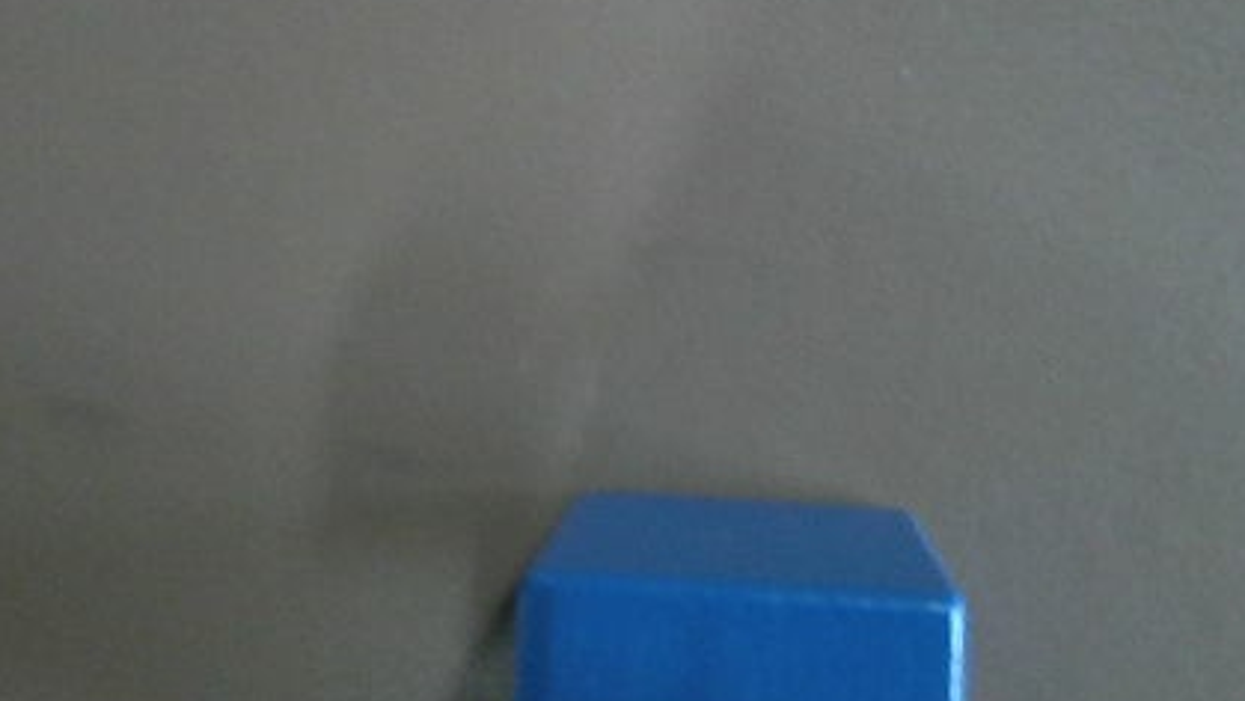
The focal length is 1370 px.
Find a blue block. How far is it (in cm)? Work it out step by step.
Location: (747, 672)
Endpoints: (518, 689), (964, 689)
Size in pixels = 964 - 518 = 446 px
Real size ~ 4.9 cm
Distance = focal length * real size / size in pixels = 1370 * 4.9 / 446 = 15.1 cm
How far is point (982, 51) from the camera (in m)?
0.20
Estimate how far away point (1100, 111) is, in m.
0.20
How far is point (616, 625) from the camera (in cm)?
15.2
